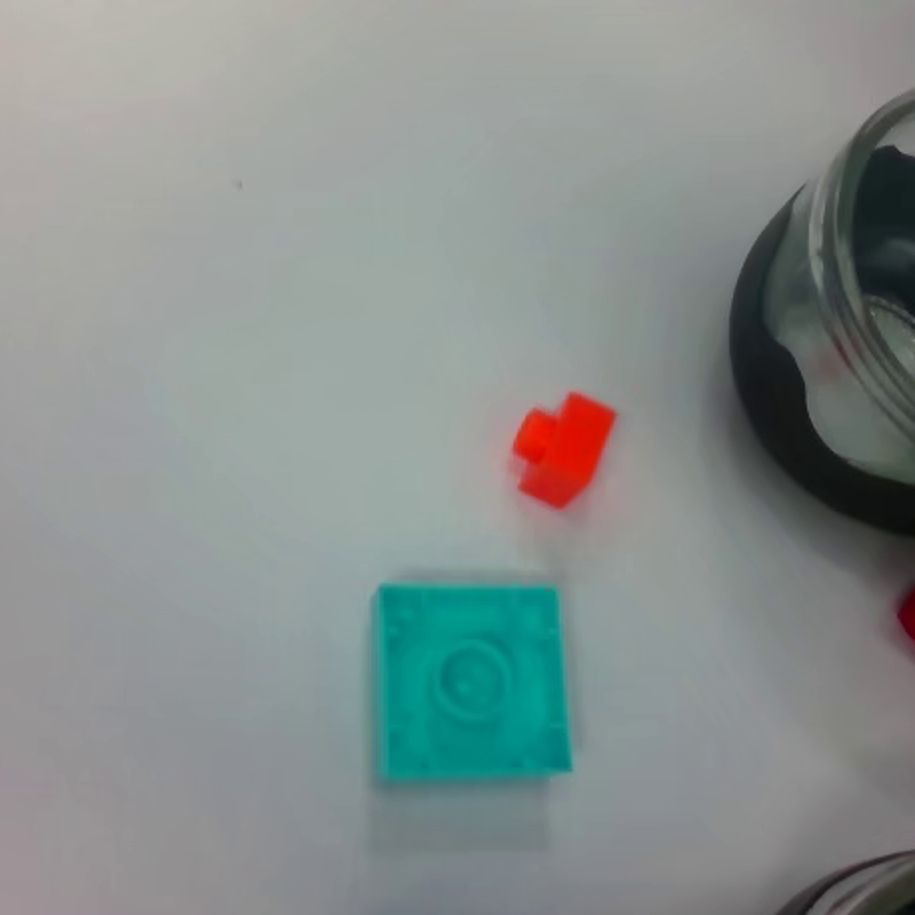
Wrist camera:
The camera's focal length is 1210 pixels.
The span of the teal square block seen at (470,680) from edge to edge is 0.03 m.
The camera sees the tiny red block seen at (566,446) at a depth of 0.22 m.
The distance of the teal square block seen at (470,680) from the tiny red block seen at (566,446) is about 0.04 m.
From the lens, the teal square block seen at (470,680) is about 0.21 m away.
